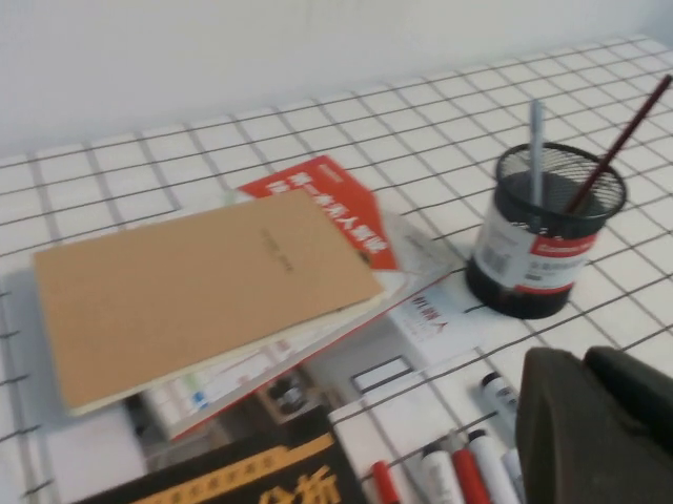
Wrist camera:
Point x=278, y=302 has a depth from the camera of 41.8 cm.
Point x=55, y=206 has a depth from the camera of 51.4 cm.
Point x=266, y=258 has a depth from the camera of 44.8 cm.
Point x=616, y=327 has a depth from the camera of 46.1 cm.
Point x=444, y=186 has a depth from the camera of 57.4 cm.
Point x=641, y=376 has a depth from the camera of 9.9 cm.
